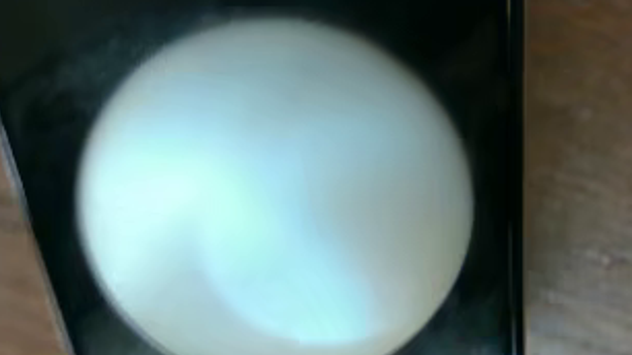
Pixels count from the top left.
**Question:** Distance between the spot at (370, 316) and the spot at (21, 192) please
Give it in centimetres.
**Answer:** 5.8 cm

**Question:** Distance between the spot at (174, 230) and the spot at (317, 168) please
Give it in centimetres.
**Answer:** 2.3 cm

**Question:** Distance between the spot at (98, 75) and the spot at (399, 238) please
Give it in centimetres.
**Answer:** 5.0 cm

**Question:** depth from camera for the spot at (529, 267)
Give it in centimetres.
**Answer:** 11.3 cm

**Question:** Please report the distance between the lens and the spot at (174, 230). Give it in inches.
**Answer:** 3.9 in

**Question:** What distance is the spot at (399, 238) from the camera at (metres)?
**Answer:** 0.100 m

